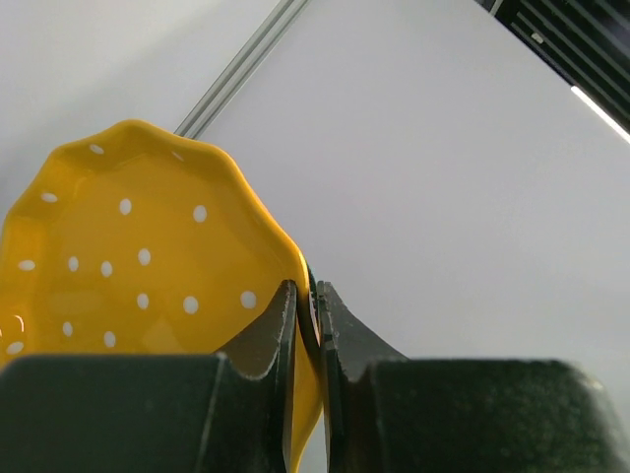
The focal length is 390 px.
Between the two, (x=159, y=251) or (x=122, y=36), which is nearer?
(x=159, y=251)

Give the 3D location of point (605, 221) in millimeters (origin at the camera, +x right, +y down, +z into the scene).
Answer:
(468, -31, 613)

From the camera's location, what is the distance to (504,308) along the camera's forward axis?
65.0 centimetres

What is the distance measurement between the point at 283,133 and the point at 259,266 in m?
0.598

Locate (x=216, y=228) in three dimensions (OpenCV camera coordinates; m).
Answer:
(-0.046, -0.006, 0.177)

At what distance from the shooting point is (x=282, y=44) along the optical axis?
0.718 meters

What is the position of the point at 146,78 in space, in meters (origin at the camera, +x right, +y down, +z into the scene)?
(-0.256, -0.243, 0.571)

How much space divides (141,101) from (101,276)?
492 mm

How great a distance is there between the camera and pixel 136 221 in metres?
0.193

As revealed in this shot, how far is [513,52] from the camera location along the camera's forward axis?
2.103 ft

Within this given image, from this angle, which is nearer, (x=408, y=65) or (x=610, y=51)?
(x=408, y=65)

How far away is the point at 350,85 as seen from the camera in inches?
27.31

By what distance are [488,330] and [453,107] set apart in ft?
1.275

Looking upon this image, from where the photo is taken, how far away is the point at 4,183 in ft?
1.704

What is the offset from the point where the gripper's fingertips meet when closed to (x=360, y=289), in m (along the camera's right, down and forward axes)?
(0.082, 0.070, 0.551)

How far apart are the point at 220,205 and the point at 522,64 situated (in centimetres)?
66.5

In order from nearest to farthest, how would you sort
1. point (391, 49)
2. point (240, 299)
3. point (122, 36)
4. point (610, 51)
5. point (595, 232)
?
point (240, 299)
point (122, 36)
point (595, 232)
point (391, 49)
point (610, 51)

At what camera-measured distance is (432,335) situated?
676mm

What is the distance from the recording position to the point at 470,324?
2.173 feet

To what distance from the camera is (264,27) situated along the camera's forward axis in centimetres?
69.8

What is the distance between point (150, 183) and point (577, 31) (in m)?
3.567

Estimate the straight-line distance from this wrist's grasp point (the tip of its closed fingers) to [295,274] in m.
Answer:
0.010

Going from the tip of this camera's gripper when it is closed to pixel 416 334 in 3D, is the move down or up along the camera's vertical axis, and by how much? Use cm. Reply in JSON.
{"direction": "down", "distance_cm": 14.8}

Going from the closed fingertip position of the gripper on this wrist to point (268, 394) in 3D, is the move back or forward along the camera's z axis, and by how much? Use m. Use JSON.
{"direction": "back", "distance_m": 0.104}

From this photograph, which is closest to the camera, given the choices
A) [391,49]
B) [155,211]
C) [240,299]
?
[240,299]

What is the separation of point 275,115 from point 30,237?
56.9cm

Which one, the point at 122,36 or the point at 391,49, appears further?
the point at 391,49
